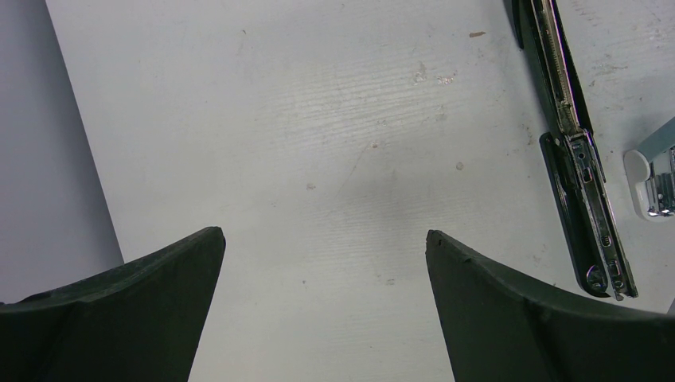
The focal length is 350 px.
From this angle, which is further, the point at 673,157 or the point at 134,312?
the point at 673,157

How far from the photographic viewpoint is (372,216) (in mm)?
326

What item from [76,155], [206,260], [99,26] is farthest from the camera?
[76,155]

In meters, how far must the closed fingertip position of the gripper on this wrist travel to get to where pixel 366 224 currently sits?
0.18

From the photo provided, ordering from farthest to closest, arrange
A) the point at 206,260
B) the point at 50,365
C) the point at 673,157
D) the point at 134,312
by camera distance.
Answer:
the point at 673,157, the point at 206,260, the point at 134,312, the point at 50,365

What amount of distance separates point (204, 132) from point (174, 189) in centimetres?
6.9

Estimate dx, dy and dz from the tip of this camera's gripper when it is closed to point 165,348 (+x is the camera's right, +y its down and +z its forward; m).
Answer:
(-0.044, 0.027, -0.050)

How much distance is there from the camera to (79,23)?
1.106 feet

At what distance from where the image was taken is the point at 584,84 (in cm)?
27.7

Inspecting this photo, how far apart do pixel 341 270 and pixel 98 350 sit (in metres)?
0.28

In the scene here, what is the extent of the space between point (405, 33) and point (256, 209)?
0.697 ft

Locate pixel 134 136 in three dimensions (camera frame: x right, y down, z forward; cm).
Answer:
(-20.7, -6.0, 35.1)

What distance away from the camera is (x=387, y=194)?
320 mm

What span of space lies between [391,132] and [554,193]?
0.490 feet

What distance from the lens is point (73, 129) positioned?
14.22 inches

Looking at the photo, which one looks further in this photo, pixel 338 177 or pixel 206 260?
pixel 338 177

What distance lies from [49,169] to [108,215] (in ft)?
0.23

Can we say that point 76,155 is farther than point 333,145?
Yes

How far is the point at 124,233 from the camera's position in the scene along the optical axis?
0.38 m

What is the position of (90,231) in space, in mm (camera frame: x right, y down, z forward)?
(-265, 40, 369)

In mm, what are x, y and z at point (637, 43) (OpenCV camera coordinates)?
(236, -119, 266)

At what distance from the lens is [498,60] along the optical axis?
284mm

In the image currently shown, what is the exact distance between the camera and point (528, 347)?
0.07 m

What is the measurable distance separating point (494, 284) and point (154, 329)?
0.297ft

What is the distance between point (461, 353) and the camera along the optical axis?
0.11 metres

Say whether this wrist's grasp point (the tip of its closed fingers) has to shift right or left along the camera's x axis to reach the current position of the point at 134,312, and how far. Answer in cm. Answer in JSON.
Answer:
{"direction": "left", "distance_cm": 4.4}

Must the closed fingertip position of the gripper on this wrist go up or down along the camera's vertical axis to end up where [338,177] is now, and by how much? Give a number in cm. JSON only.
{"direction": "up", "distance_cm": 3.3}
